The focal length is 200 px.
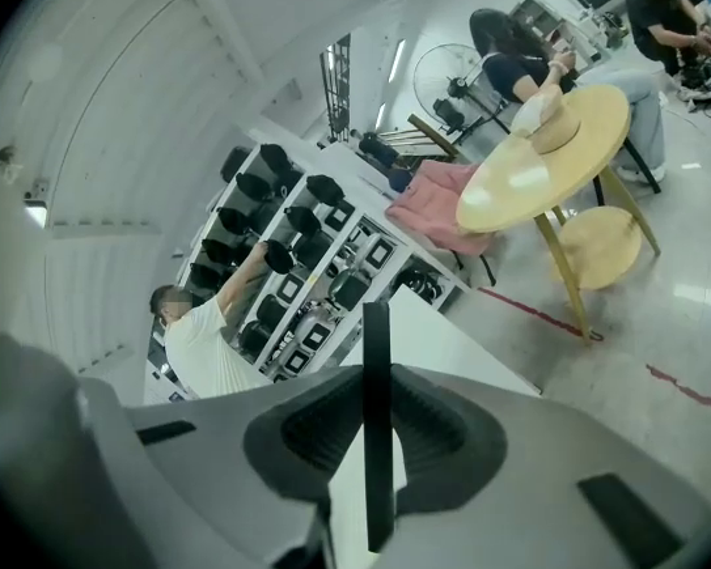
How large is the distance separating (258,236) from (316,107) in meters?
5.97

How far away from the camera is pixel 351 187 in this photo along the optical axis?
146.6 cm

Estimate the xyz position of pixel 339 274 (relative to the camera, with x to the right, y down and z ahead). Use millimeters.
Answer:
(-124, -81, 1551)

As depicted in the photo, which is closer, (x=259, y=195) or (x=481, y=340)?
(x=481, y=340)

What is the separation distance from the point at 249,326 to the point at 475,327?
5.737 feet

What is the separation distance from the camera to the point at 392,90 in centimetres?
348.8

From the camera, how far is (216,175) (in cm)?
170.1

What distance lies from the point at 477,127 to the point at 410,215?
12.251 ft

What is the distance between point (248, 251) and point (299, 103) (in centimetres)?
598.0

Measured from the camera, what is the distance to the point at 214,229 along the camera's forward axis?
1.24 m

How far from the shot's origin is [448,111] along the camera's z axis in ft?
10.18

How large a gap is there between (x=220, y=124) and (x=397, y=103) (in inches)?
177.31

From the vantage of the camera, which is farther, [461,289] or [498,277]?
[461,289]

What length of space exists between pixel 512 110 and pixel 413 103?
2.53 metres

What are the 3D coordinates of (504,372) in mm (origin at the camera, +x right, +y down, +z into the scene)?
(138, 86, 149)

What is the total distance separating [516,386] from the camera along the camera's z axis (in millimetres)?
132

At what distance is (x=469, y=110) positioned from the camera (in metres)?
2.78

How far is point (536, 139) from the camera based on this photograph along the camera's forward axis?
0.851 ft

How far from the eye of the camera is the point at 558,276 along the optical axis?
1.653 feet

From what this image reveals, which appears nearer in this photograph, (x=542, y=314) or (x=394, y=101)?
(x=542, y=314)

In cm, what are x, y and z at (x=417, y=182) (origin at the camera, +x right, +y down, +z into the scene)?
(52.5, -89.1, 153.6)

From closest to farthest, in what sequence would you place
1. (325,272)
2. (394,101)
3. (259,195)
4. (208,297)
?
(259,195), (208,297), (325,272), (394,101)

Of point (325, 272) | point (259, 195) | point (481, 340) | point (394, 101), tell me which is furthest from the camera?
point (394, 101)
